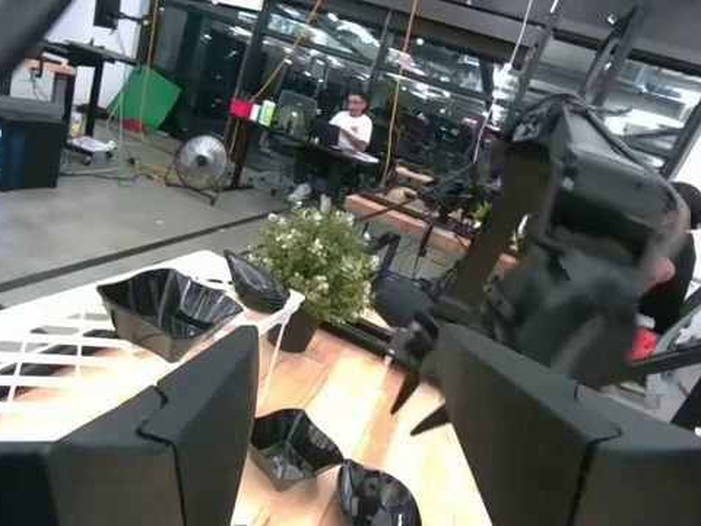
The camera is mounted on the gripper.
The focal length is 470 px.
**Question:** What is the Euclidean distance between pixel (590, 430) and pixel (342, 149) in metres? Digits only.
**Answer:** 3.70

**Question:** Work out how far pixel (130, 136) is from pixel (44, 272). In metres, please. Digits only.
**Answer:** 2.76

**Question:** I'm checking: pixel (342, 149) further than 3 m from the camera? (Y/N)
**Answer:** Y

